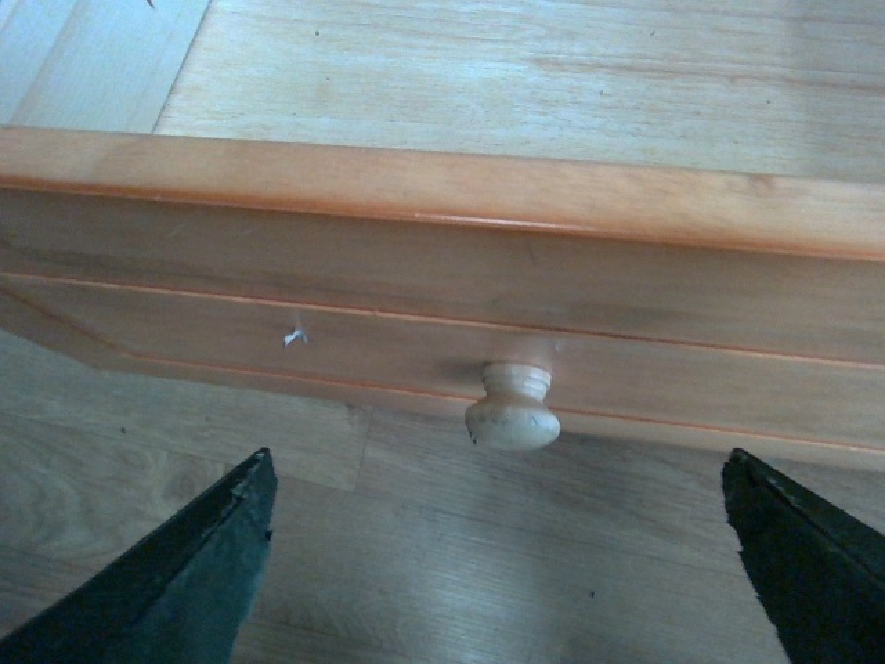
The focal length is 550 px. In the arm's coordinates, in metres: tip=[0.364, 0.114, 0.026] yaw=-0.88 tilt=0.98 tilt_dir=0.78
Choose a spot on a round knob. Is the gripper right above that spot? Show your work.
Round knob: at (513, 408)
Spot straight below the gripper: (508, 571)
Gap right in the image: about 0.006 m
Gap up in the image: about 0.020 m
Image right, in the arm's axes = (cos(yaw), sin(yaw)) = (cos(-0.88), sin(-0.88)) = (0.637, -0.771)
Image up, in the arm's axes = (-sin(yaw), cos(yaw)) = (0.771, 0.637)
Move = gap right * image right + gap up * image up = 0.006 * (0.637, -0.771) + 0.020 * (0.771, 0.637) = (0.019, 0.008) m
New position = tip + move = (0.364, 0.114) + (0.019, 0.008) = (0.383, 0.122) m
Distance to move = sqrt(0.019^2 + 0.008^2) = 0.021 m
Lined up (within 0.02 m)? 0.021 >= 0.02, so no
